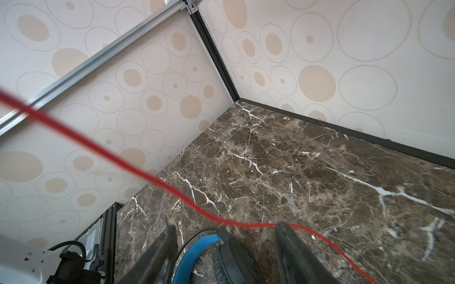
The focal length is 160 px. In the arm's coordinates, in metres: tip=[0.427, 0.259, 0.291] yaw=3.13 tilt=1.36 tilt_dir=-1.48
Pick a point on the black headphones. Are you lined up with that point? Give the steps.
Black headphones: pixel (221, 255)
Going straight down, the gripper lands: below the picture
Gap right in the picture ≈ -0.099 m
Gap up in the picture ≈ 0.047 m
Picture right, in the arm's axes = (cos(yaw), sin(yaw)) = (cos(3.13), sin(3.13)) = (-1.000, 0.012)
Picture up, in the arm's axes = (-sin(yaw), cos(yaw)) = (-0.012, -1.000)
Move = gap right * picture right + gap up * picture up = -0.099 * (-1.000, 0.012) + 0.047 * (-0.012, -1.000) = (0.098, -0.048) m
New position = tip + move = (0.427, 0.259) + (0.098, -0.048) = (0.525, 0.211) m
Distance to move = sqrt(0.098^2 + (-0.048)^2) = 0.109 m
Lined up (within 0.02 m)? 0.109 >= 0.02, so no
